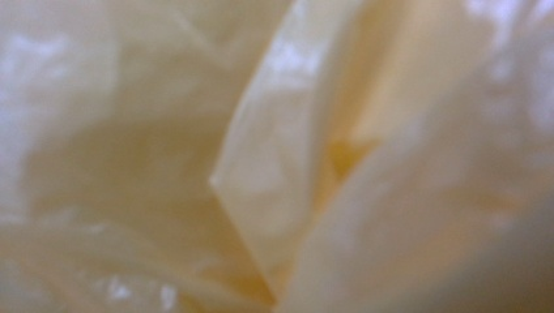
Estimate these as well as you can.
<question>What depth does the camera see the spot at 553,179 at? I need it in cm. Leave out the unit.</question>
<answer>10.1</answer>
